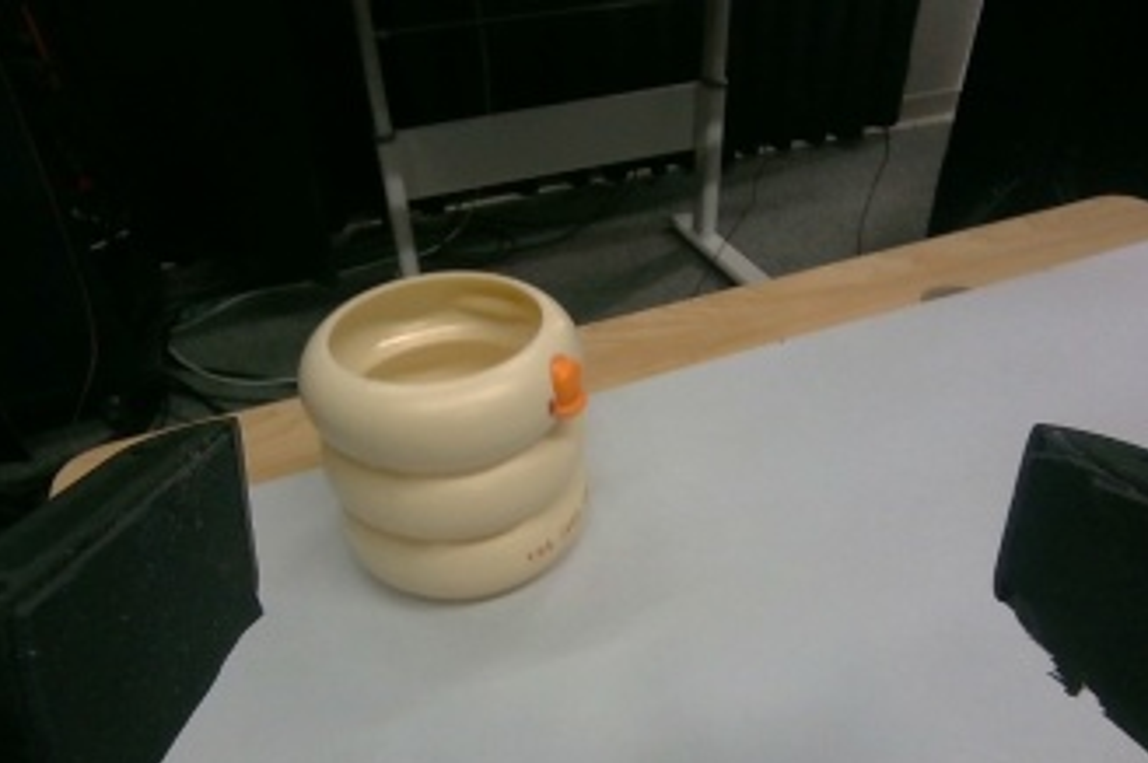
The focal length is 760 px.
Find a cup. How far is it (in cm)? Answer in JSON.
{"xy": [446, 428], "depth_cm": 24.7}
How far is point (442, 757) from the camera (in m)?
0.249
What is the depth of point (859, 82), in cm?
234.9
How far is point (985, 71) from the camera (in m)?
1.320
